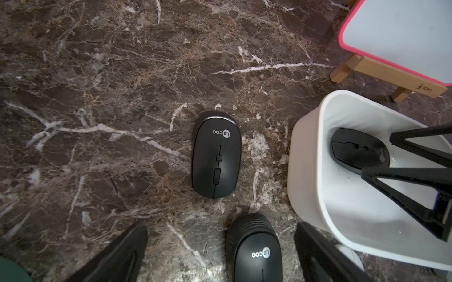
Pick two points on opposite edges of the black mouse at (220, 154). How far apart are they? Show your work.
Actual span ~ 5.4 cm
Endpoints: (192, 153), (241, 155)
Span in the image = sqrt((241 - 192)**2 + (155 - 153)**2) = 49 px
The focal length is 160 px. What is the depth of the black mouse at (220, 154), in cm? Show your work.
Depth = focal length * actual span / span in the image = 160 * 5.4 / 49 = 17.6 cm
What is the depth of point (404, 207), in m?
0.160
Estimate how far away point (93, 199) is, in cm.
15.8
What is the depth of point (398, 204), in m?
0.165
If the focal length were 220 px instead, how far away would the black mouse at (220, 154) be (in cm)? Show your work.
Depth = focal length * actual span / span in the image = 220 * 5.4 / 49 = 24.2 cm
